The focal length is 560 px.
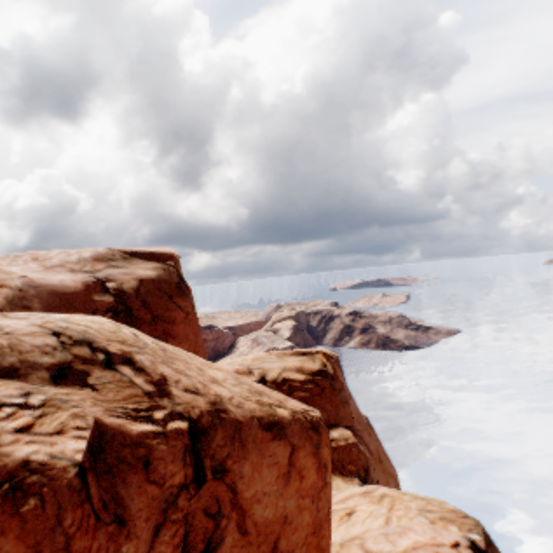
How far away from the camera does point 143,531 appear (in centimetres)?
1123

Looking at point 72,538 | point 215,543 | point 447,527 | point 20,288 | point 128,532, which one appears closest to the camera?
point 72,538

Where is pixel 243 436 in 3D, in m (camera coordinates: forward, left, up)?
(16.23, 1.04, -4.88)

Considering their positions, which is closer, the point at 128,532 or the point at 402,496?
the point at 128,532

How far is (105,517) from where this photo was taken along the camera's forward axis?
10891 millimetres

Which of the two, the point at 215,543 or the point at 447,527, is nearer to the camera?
the point at 215,543

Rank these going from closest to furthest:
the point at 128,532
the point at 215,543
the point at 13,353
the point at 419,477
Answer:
the point at 128,532 < the point at 13,353 < the point at 215,543 < the point at 419,477

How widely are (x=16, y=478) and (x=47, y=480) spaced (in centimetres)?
56

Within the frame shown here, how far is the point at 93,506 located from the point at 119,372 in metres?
4.68

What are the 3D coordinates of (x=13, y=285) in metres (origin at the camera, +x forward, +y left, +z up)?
(18.67, 9.07, -0.38)

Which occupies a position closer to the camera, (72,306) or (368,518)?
(72,306)

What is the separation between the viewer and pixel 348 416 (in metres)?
40.1

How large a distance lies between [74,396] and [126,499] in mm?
2898

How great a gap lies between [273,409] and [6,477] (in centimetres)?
995

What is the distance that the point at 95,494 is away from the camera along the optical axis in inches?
422

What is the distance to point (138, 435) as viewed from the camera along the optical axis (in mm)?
12501

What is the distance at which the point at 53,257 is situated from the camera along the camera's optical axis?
23576mm

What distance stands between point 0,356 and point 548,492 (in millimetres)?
59687

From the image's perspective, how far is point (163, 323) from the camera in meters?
23.0

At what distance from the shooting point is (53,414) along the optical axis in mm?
11625

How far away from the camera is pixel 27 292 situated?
18840mm

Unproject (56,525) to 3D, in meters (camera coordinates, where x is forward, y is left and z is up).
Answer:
(9.52, 4.06, -4.60)

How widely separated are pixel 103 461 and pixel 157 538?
2.25 m
